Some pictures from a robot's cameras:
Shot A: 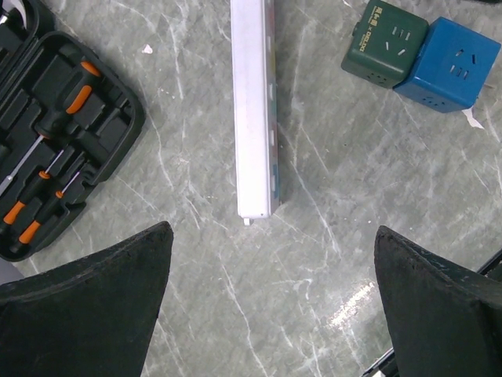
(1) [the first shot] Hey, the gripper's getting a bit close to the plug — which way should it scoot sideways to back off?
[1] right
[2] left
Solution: 2
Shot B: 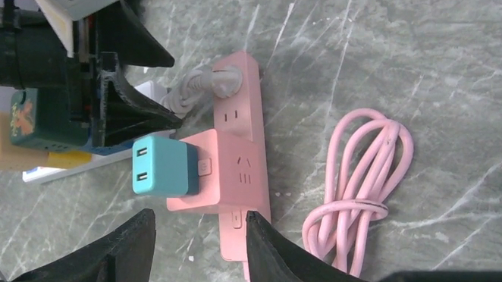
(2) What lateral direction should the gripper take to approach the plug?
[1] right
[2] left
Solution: 2
